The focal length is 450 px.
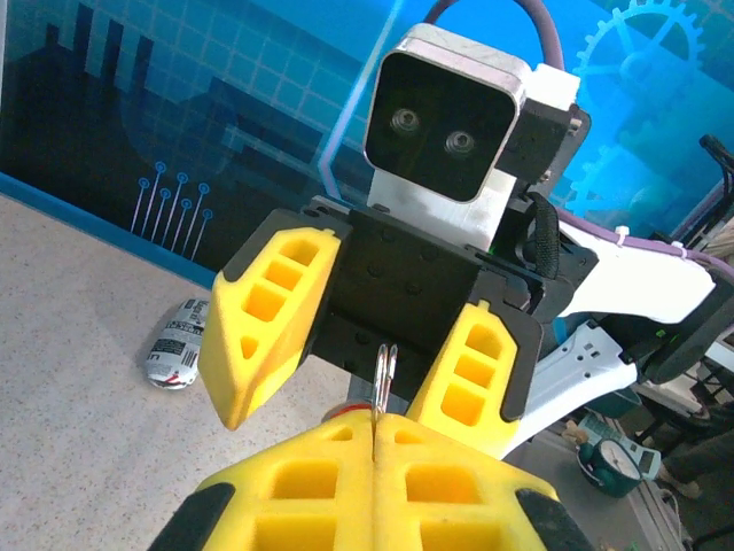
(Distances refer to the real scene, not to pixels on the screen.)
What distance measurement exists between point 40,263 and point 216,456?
0.36 m

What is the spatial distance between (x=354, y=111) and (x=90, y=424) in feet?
1.64

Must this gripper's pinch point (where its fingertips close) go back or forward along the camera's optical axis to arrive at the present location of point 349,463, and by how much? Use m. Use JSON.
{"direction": "back", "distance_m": 0.023}

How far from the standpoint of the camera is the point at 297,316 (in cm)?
13.2

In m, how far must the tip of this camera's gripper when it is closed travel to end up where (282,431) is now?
0.51

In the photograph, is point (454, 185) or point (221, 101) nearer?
point (454, 185)

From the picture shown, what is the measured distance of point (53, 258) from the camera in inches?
24.32

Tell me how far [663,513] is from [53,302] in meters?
1.03

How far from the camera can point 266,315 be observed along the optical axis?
0.428ft

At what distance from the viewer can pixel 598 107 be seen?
1.948 ft

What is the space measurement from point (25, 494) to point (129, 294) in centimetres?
29.5

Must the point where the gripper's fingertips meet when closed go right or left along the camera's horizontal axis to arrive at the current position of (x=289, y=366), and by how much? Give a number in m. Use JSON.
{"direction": "left", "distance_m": 0.028}

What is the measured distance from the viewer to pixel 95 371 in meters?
0.51

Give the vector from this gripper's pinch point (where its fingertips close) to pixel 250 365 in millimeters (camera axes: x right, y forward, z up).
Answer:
(-30, 19, 12)

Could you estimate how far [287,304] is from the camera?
0.13 m

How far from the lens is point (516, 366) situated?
130 mm

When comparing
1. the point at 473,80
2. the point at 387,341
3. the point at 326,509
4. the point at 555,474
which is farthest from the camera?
the point at 555,474

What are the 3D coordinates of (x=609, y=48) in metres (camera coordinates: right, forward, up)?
(0.308, 0.560, 0.286)

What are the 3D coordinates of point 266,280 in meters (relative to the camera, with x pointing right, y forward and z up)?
(-0.029, 0.131, -0.002)

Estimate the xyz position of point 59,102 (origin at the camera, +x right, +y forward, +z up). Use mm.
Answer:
(-462, 663, 258)

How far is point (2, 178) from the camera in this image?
723 mm

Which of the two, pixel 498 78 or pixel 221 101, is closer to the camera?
pixel 498 78

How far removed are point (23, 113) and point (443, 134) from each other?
0.79 meters

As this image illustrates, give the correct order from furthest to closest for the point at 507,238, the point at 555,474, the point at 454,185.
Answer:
the point at 555,474 → the point at 507,238 → the point at 454,185

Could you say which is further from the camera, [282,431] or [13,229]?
[13,229]

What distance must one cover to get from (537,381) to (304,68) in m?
0.49

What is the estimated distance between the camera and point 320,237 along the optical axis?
15.0cm
